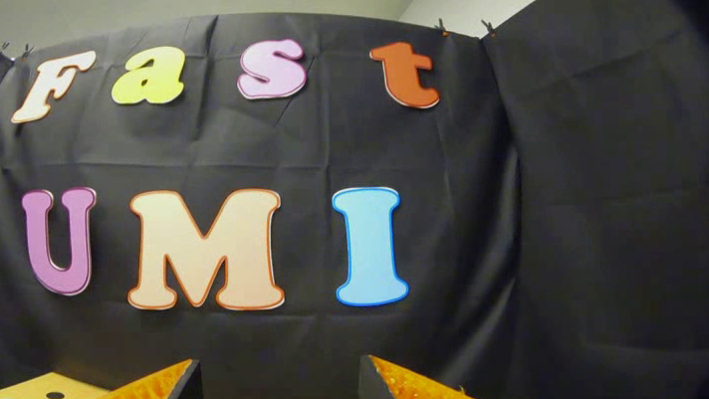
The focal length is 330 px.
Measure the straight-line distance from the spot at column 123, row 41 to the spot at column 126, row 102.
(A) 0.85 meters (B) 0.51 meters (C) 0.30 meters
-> C
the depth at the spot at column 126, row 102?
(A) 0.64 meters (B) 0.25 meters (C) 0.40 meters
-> A
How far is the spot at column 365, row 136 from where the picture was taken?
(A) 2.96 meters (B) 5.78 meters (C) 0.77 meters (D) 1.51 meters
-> C
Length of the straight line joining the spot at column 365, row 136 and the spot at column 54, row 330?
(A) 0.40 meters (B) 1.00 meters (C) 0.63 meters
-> B
